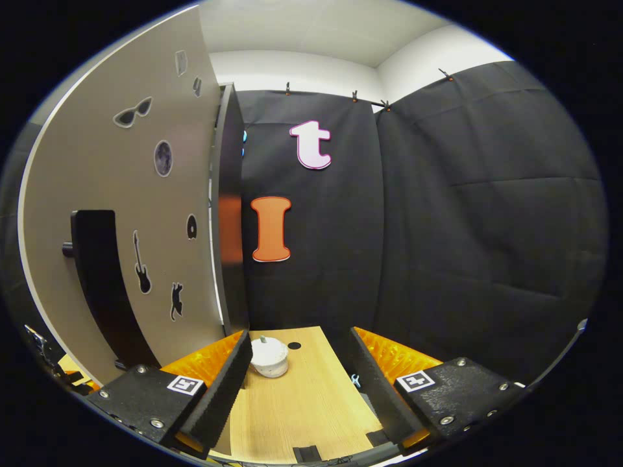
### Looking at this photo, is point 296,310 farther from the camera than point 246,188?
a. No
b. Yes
b

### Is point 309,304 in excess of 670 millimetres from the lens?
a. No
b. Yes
b

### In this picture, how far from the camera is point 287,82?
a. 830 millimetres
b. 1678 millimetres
a

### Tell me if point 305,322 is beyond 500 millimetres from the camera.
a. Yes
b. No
a

